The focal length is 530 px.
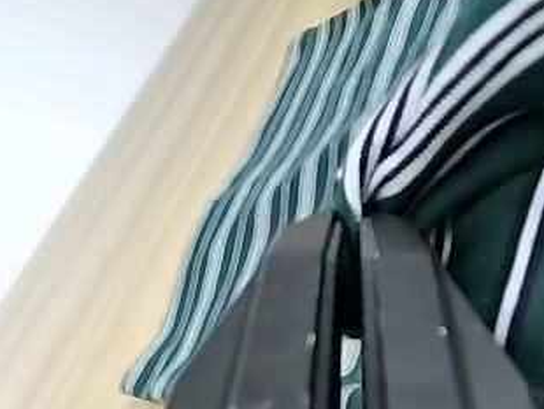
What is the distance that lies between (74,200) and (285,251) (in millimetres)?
740

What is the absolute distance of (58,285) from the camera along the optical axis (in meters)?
0.603

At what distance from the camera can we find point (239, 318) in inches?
2.61

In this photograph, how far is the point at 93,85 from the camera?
0.780m

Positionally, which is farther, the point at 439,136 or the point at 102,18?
the point at 102,18

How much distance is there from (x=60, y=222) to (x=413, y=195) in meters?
0.733

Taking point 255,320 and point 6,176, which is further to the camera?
point 6,176

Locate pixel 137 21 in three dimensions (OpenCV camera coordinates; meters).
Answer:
(-0.203, -0.280, 0.824)

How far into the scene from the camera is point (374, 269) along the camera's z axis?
7.0cm

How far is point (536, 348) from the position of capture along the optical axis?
82 millimetres

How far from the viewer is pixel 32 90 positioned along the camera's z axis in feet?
2.408

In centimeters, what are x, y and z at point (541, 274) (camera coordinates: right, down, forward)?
(4.5, 1.2, 8.6)

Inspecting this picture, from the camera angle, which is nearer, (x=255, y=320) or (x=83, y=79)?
(x=255, y=320)

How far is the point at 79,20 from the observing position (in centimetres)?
77.3

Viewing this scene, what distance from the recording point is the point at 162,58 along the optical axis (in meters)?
0.861

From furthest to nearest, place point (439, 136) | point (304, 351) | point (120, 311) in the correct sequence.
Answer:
1. point (120, 311)
2. point (439, 136)
3. point (304, 351)

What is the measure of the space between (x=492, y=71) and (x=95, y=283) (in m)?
0.480

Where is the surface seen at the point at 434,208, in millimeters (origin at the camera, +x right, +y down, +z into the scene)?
(28, 1, 88)

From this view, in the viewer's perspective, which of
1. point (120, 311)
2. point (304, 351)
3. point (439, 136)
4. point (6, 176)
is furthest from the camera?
point (6, 176)

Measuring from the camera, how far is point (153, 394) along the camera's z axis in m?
0.262

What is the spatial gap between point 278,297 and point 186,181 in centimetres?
40.6

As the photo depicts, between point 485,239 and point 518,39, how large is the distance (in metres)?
0.035
